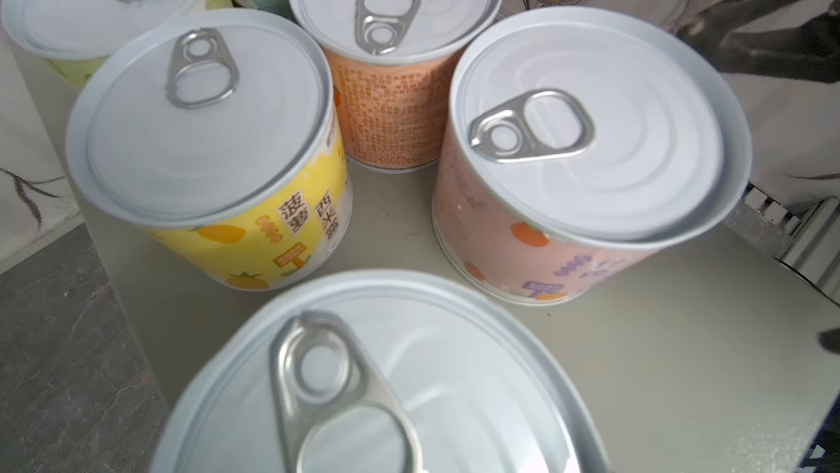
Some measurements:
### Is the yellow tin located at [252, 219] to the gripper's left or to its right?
left

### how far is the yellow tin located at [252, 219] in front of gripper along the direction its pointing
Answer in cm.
1.9

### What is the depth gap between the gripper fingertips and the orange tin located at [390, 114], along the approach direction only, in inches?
2.5

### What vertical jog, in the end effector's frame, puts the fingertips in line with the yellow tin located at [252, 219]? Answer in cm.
4.3 up

